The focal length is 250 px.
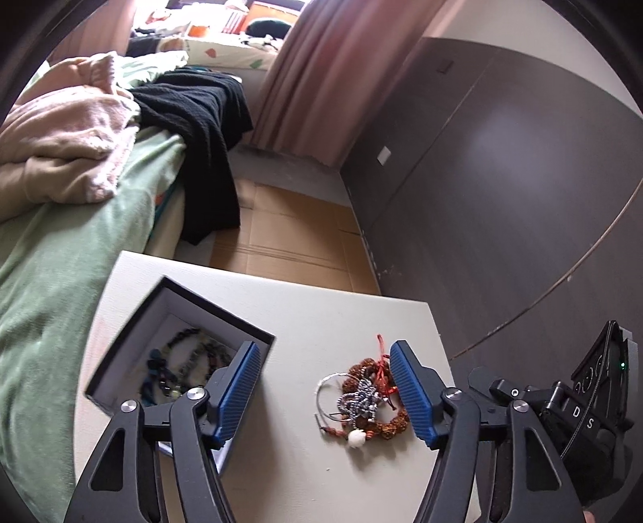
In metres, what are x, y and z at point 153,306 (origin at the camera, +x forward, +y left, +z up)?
(0.159, 0.132, -0.021)

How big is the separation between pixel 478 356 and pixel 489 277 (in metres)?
0.221

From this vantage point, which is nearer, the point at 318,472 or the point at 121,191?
the point at 318,472

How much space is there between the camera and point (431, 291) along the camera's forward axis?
77.7 cm

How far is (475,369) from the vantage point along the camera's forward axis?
142 millimetres

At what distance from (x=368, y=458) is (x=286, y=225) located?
963 millimetres

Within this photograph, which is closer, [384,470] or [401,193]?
[384,470]

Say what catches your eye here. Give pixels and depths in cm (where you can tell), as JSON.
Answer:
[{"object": "thin wire hoop", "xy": [321, 388]}, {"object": "white round bead", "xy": [357, 437], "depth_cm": 18.9}, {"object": "open black jewelry box", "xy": [120, 350], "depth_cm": 12.4}, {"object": "brown rough-bead bracelet", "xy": [392, 426]}, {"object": "white table", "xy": [345, 317], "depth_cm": 29.2}, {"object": "red cord", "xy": [381, 350]}]

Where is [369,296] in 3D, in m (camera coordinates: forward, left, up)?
(0.331, -0.062, -0.023)

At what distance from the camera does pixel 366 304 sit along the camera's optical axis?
0.320 m

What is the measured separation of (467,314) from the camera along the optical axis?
62.9 cm

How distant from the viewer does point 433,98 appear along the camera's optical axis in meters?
0.812

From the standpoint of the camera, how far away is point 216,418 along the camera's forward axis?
0.067m

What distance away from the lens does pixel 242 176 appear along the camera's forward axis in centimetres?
113.5

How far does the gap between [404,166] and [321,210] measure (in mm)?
468

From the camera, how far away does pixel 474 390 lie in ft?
0.435

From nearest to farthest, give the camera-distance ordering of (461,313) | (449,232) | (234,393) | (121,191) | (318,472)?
(234,393) → (318,472) → (121,191) → (461,313) → (449,232)

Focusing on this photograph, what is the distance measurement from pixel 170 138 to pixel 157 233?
0.205 metres
